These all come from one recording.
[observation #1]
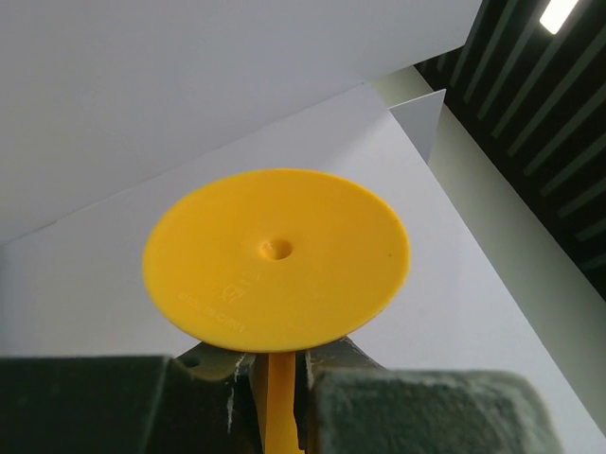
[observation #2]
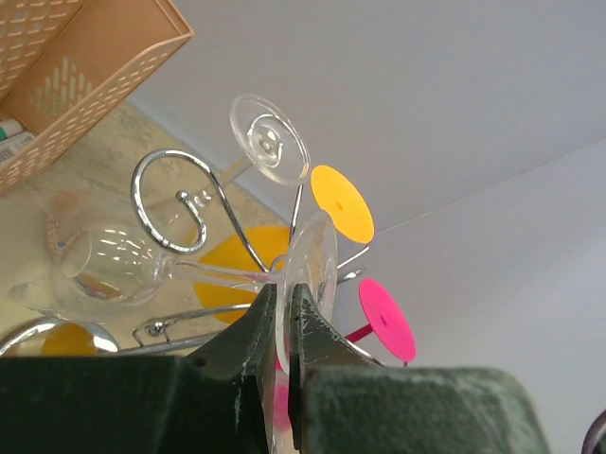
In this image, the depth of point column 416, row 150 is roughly 788 mm.
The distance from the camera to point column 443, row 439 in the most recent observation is 29 mm.
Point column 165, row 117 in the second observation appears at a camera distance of 679 mm.
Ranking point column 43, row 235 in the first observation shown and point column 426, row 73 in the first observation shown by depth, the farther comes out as point column 426, row 73 in the first observation shown.
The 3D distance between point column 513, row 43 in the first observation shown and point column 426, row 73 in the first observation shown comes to 780 mm.
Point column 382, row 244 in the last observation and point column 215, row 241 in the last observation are 497 mm apart.
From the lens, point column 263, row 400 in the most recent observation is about 76 mm away.
